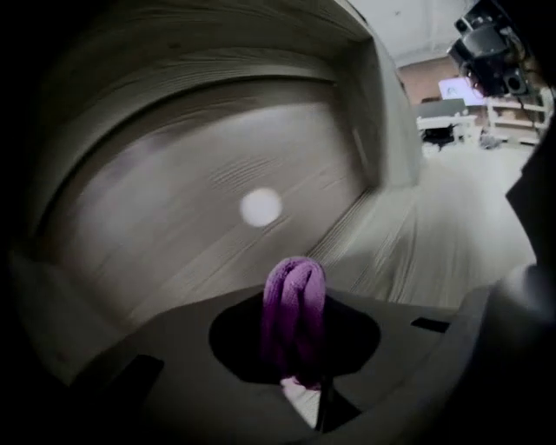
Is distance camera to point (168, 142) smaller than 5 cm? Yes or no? No.
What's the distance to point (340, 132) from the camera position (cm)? 23.5
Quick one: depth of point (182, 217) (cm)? 11.6
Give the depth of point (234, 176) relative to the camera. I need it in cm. 14.0
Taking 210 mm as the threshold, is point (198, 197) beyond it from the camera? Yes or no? No.
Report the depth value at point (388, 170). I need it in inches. 9.9
